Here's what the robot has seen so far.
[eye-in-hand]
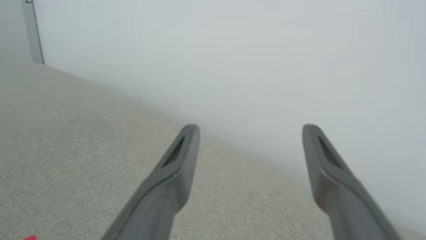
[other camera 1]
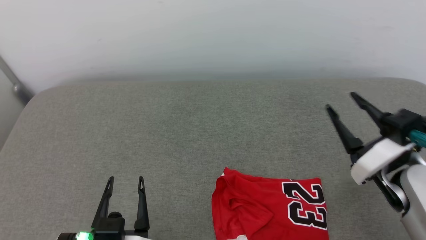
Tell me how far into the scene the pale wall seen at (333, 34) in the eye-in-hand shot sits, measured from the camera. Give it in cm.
46.1 centimeters from the camera.

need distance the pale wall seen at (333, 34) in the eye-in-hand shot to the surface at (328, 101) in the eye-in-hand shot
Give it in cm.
Approximately 13.0 centimeters.

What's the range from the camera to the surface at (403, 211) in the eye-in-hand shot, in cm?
Looks like 50.5 centimeters.

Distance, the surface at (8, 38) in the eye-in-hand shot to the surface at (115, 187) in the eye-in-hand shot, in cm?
Looks like 80.7 centimeters.

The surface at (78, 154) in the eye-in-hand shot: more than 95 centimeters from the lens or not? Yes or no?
no

